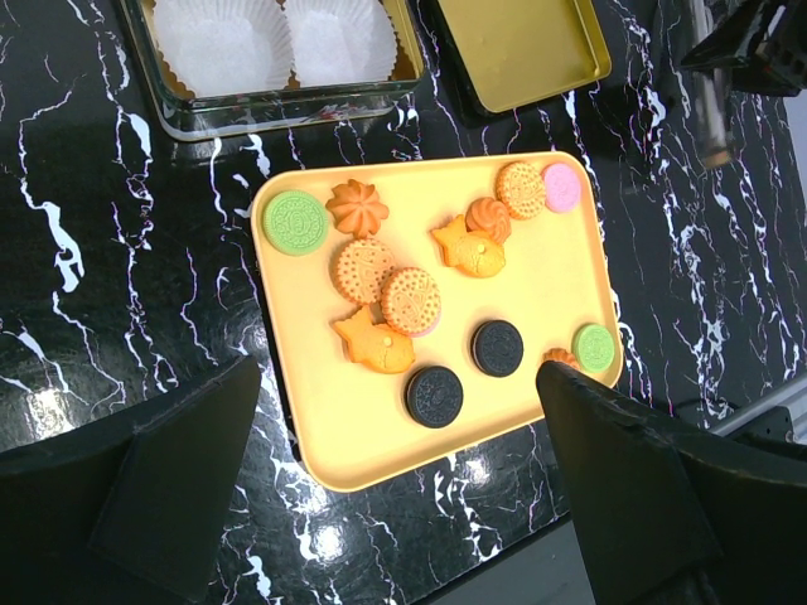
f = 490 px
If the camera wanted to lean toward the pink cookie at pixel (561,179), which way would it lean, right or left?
Right.
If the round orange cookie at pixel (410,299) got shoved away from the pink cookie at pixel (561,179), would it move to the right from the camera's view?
No.
